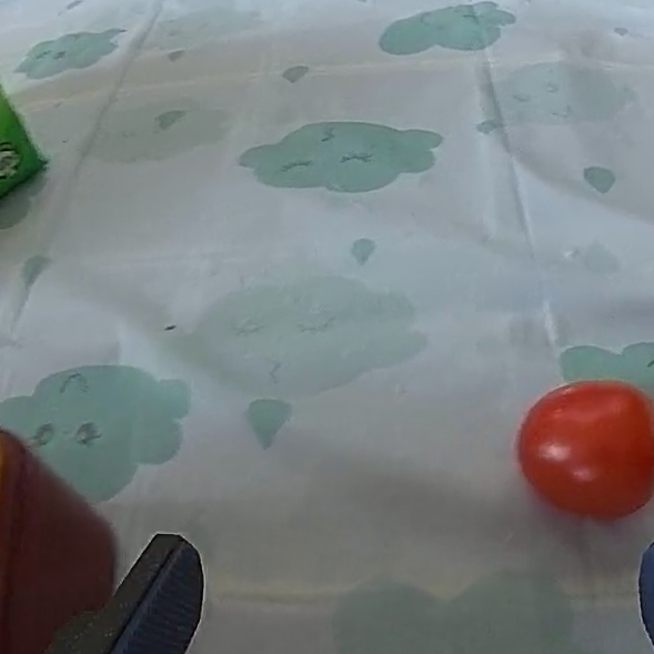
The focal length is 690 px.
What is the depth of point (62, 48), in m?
0.31
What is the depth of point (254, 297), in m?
0.20
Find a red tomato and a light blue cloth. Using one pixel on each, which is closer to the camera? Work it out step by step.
Red tomato: pixel (590, 446), depth: about 14.3 cm
Light blue cloth: pixel (361, 185), depth: about 22.7 cm
Depths: 14.3 < 22.7
Answer: red tomato
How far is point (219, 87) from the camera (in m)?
0.27
